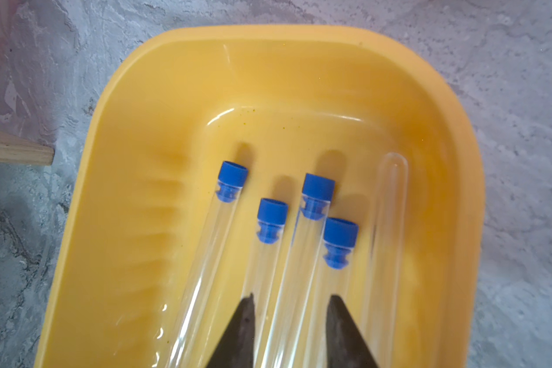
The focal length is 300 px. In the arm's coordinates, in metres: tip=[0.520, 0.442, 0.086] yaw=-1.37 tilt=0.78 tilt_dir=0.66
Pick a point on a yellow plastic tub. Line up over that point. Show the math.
Yellow plastic tub: pixel (290, 100)
Going straight down, the gripper lands at: (334, 280)
Offset right in the picture ≈ -0.022 m
Offset up in the picture ≈ 0.089 m
Picture right, in the arm's axes = (cos(yaw), sin(yaw)) = (cos(-1.37), sin(-1.37)) = (0.199, -0.980)
Picture up, in the arm's axes = (-sin(yaw), cos(yaw)) = (0.980, 0.199)
Move = offset right × picture right + offset up × picture up = -0.022 × (0.199, -0.980) + 0.089 × (0.980, 0.199) = (0.083, 0.039) m
Target = tip + move = (0.520, 0.442) + (0.083, 0.039) = (0.603, 0.481) m
Length of the move = √(0.083² + 0.039²) = 0.092 m
Lined up to begin with (within 0.02 m)? 0.092 ≥ 0.02, so no
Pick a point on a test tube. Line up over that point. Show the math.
Test tube: pixel (316, 193)
Going straight down, the gripper lands at: (334, 280)
Offset right in the picture ≈ -0.005 m
Offset up in the picture ≈ 0.039 m
Picture right, in the arm's axes = (cos(yaw), sin(yaw)) = (cos(-1.37), sin(-1.37)) = (0.199, -0.980)
Picture up, in the arm's axes = (-sin(yaw), cos(yaw)) = (0.980, 0.199)
Move = offset right × picture right + offset up × picture up = -0.005 × (0.199, -0.980) + 0.039 × (0.980, 0.199) = (0.037, 0.013) m
Target = tip + move = (0.520, 0.442) + (0.037, 0.013) = (0.557, 0.455) m
Length of the move = √(0.037² + 0.013²) = 0.039 m
Lined up to begin with (within 0.02 m)? 0.039 ≥ 0.02, so no
